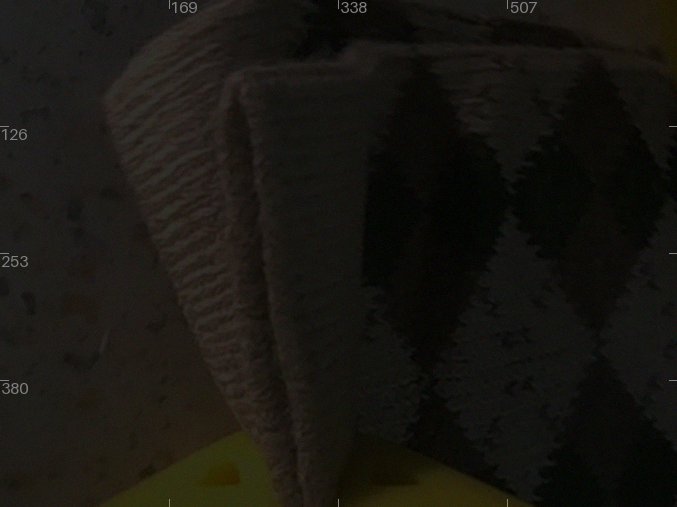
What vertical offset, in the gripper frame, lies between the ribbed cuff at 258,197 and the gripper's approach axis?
Up 1.6in.
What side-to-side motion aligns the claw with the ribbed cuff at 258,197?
Left 0.2in.
